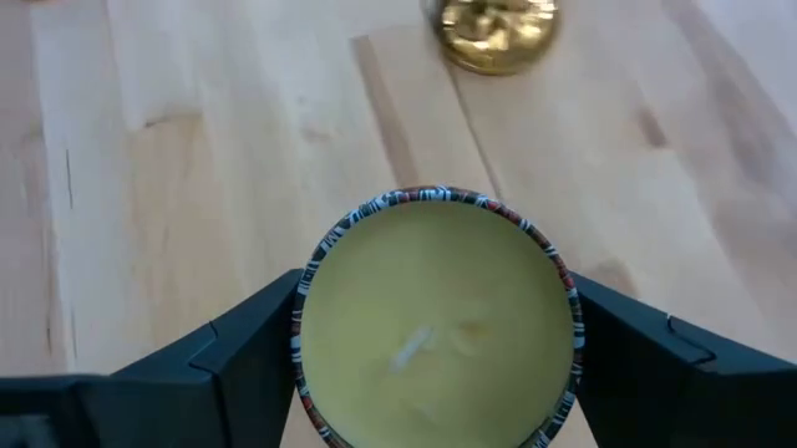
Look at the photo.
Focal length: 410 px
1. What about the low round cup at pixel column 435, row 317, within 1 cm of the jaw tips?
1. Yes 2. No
2
